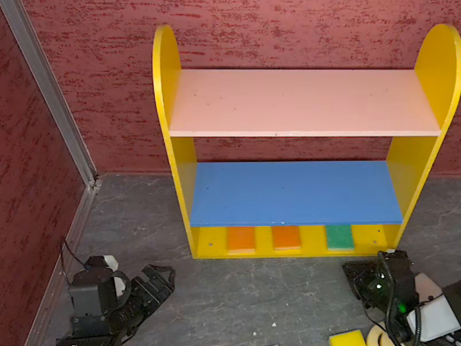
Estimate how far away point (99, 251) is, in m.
1.064
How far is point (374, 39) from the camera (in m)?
0.939
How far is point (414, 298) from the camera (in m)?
0.806
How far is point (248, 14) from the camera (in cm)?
89.4
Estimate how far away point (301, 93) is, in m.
0.817
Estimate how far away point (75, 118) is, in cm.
112.5
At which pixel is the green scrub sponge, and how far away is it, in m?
(339, 237), 1.076 m
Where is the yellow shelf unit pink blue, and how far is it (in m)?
(235, 210), 0.936 m
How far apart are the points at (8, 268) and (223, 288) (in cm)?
46.5
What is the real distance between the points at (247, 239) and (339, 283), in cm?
25.9
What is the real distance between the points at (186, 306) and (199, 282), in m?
0.072
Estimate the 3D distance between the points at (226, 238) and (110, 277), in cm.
46.7
